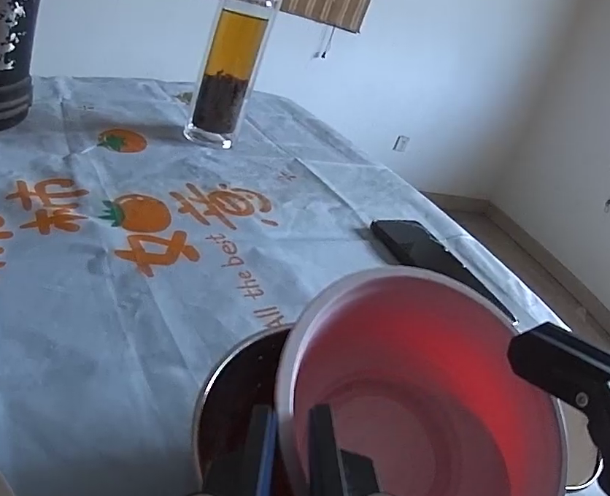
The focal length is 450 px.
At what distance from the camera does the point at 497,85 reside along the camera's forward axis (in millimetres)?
2658

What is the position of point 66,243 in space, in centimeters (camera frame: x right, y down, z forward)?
(-15.8, -0.7, 26.6)

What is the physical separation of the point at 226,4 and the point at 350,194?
252 mm

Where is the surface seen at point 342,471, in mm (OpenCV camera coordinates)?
(8, 48, 87)

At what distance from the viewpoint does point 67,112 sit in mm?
455

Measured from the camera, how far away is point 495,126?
2891 mm

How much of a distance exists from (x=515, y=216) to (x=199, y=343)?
345.5 centimetres

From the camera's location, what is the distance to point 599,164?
2.674 meters

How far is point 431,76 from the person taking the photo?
2370mm

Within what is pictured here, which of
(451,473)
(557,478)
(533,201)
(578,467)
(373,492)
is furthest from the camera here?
(533,201)

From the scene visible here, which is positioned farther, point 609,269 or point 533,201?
point 533,201

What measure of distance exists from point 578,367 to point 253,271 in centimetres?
22.6

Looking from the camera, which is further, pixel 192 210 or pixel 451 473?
pixel 192 210

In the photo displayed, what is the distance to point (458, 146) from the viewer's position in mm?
2837

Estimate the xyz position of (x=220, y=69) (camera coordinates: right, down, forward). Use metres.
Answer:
(-0.089, -0.197, 0.453)

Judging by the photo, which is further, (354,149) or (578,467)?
(354,149)

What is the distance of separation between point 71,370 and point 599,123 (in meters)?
3.476

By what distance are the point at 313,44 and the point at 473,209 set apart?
199.6 cm

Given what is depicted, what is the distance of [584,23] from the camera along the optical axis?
259.8cm

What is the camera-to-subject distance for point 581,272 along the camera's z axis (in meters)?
2.798

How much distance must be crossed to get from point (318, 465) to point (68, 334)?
0.575 feet

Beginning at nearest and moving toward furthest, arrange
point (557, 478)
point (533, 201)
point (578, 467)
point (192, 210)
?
1. point (557, 478)
2. point (578, 467)
3. point (192, 210)
4. point (533, 201)

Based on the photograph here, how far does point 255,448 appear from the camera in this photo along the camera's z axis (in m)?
0.094
